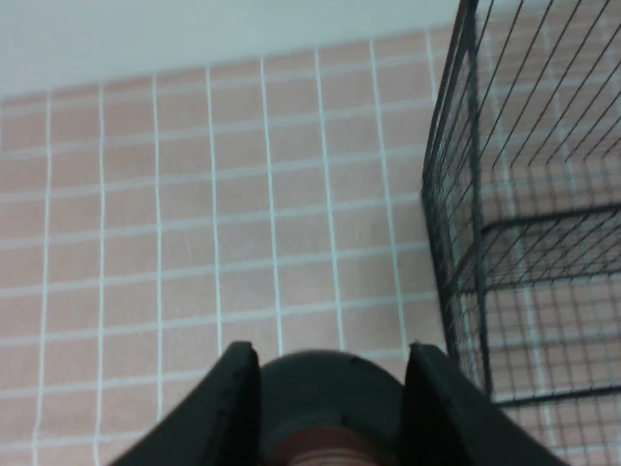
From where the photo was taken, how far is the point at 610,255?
0.435 metres

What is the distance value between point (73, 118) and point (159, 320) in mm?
201

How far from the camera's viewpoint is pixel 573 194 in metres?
0.452

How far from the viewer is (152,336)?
0.469m

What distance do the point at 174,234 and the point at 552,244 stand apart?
0.990 ft

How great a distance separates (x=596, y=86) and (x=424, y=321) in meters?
0.235

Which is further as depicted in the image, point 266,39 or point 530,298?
point 266,39

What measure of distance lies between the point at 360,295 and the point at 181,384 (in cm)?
15.6

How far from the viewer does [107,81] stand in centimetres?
52.8

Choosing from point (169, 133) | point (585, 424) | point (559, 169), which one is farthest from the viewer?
point (169, 133)

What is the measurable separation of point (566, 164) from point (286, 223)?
0.227m

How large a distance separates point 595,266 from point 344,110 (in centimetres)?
23.3

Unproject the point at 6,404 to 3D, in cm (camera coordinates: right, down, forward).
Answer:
(-24.1, 13.6, 47.0)

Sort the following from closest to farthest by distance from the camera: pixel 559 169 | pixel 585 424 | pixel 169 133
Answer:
pixel 585 424
pixel 559 169
pixel 169 133

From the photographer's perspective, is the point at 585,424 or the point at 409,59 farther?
the point at 409,59

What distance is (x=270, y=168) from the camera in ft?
1.611

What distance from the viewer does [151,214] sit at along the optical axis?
495 millimetres

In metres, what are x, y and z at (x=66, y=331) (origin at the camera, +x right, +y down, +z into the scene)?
(-0.197, 0.080, 0.479)

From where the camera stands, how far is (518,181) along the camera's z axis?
1.511 ft

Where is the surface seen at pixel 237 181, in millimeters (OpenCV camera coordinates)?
(-62, -43, 492)

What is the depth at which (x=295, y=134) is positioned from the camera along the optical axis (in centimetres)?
49.5

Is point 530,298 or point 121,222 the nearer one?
point 530,298

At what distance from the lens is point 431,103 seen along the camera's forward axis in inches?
19.12
